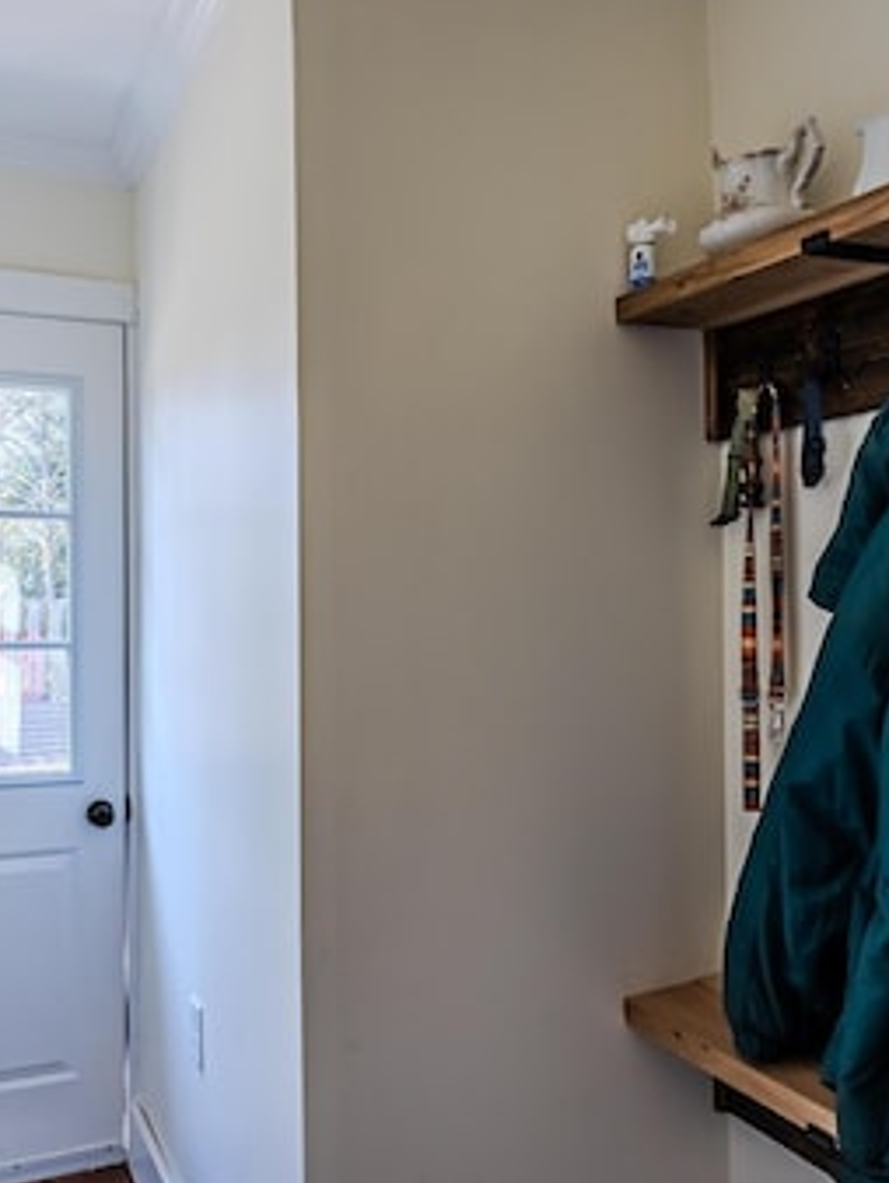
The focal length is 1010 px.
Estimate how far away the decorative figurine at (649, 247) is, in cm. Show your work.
Edge pixels: (659, 215), (628, 289)
Physical span ≈ 12.2 cm
Apparent span = √((659 − 628)² + (289 − 215)²) = 80 px
Depth = focal length × physical span / apparent span = 1010 × 12.2 / 80 = 154.0 cm
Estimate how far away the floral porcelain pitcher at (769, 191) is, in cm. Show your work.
Edge pixels: (815, 118), (703, 248)
Physical span ≈ 23.6 cm
Apparent span = √((815 − 703)² + (248 − 118)²) = 172 px
Depth = focal length × physical span / apparent span = 1010 × 23.6 / 172 = 138.6 cm
